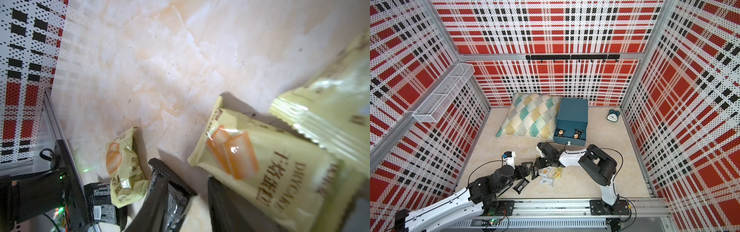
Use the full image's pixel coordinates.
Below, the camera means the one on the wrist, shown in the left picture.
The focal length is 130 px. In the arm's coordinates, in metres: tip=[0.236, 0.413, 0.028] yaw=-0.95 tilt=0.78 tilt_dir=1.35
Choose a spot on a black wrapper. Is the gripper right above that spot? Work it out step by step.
Black wrapper: at (176, 196)
Where the gripper would land: (197, 180)
Offset right in the picture ≈ -0.013 m
Offset up in the picture ≈ -0.011 m
Picture right, in the arm's axes = (cos(yaw), sin(yaw)) = (cos(-0.95), sin(-0.95)) = (0.582, -0.813)
Picture up, in the arm's axes = (-sin(yaw), cos(yaw)) = (0.813, 0.582)
Move = offset right * picture right + offset up * picture up = -0.013 * (0.582, -0.813) + (-0.011) * (0.813, 0.582) = (-0.017, 0.004) m
Goal = tip + move = (0.236, 0.413) + (-0.017, 0.004) = (0.219, 0.417) m
Distance to move = sqrt((-0.017)^2 + 0.004^2) = 0.017 m
Lined up (within 0.02 m)? 0.017 < 0.02, so yes
